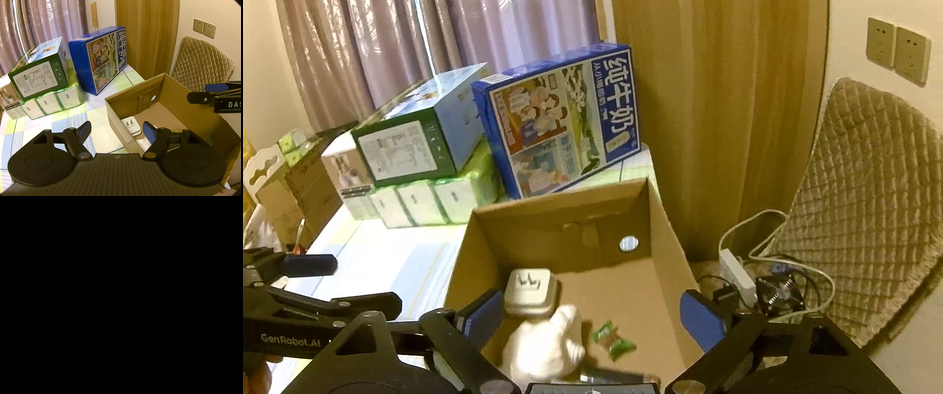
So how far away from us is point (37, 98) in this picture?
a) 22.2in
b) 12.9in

b) 12.9in

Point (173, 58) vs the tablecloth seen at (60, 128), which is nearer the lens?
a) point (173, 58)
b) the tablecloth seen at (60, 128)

b) the tablecloth seen at (60, 128)

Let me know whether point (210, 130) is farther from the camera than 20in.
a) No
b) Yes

a) No

